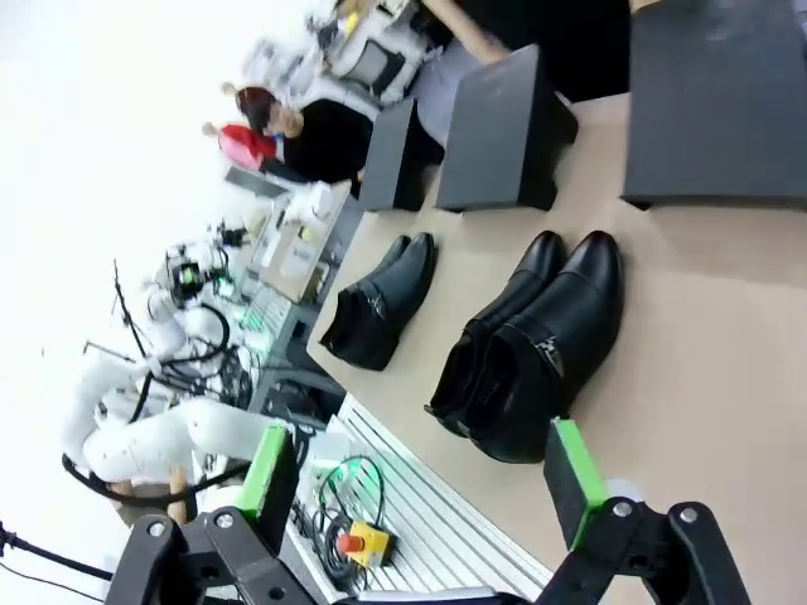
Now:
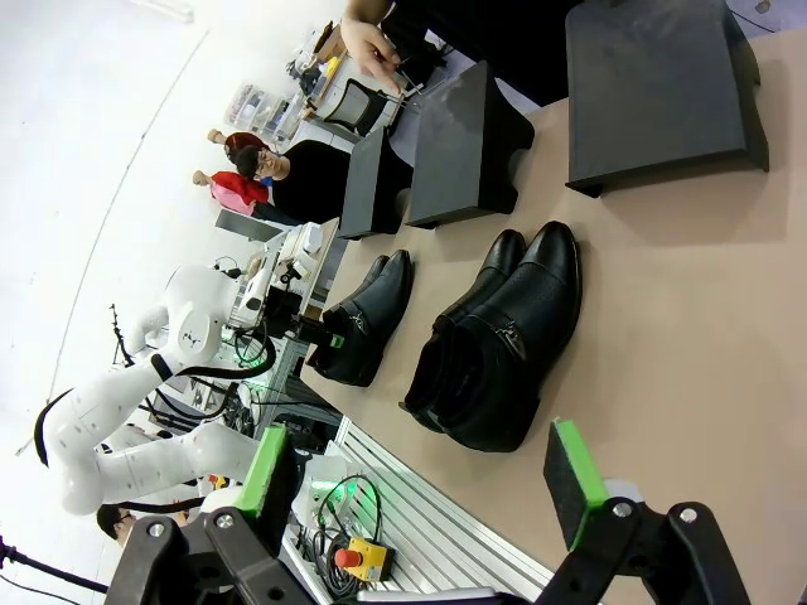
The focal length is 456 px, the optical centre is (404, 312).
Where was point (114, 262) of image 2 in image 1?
[117, 212]
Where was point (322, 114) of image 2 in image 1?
[337, 71]
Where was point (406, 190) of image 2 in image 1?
[433, 167]
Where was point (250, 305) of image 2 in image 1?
moved
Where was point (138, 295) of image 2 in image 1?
[139, 246]
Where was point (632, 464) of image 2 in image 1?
[659, 494]
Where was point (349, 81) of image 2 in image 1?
[368, 40]
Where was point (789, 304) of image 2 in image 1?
out of view
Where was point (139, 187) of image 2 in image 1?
[146, 137]
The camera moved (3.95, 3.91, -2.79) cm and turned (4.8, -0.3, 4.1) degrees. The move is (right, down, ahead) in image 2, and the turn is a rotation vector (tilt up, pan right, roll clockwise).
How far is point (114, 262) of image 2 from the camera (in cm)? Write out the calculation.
In image 1: (117, 212)
Lens distortion: too large to triangulate
Depth ≈ 434.7 cm
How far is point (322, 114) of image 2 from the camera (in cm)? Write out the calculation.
In image 1: (337, 71)
Lens distortion: too large to triangulate
Depth ≈ 434.7 cm
